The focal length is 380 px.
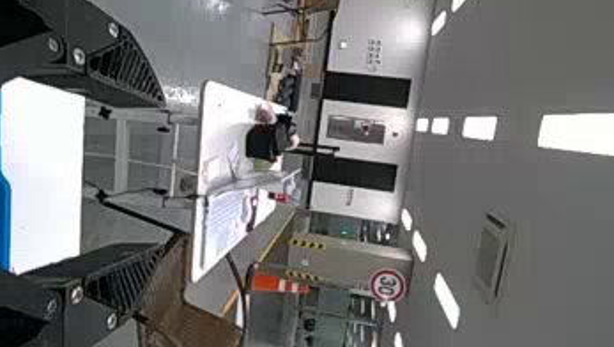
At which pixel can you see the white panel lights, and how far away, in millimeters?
(597,135), 2602 millimeters

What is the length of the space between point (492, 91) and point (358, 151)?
5056 mm

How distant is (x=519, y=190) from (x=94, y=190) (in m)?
3.572

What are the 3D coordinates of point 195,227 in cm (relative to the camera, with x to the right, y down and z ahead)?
(-32.4, 15.6, 109.5)

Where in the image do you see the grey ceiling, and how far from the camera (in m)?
(570,34), 3.129 m

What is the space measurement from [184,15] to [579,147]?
2873 mm

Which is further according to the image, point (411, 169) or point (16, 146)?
point (411, 169)

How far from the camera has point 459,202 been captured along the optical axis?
5.336 meters

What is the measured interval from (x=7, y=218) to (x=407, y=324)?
7.871 meters

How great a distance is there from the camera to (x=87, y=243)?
5.549ft

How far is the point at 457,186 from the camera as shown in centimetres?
550.4

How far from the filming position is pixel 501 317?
3574 millimetres

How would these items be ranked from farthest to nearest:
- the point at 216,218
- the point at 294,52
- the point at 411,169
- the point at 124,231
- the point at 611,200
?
the point at 411,169 > the point at 294,52 > the point at 611,200 > the point at 124,231 > the point at 216,218

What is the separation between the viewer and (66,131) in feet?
1.568

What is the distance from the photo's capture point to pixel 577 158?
2.786 metres

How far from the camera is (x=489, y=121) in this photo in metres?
4.640

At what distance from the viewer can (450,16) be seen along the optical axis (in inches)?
295.39

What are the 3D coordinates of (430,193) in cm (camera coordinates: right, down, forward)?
(222.9, 36.9, 701.4)
